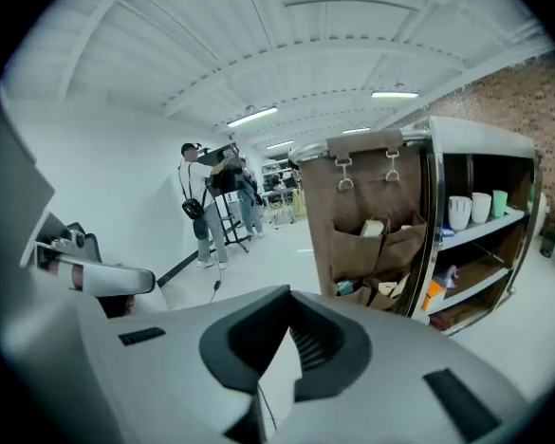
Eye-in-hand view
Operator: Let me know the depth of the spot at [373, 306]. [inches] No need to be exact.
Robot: 14 inches
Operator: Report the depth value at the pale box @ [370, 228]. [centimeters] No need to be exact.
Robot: 22 centimeters
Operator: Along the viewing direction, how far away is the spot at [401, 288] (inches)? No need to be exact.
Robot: 10 inches
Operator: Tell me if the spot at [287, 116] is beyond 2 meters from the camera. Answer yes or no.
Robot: yes
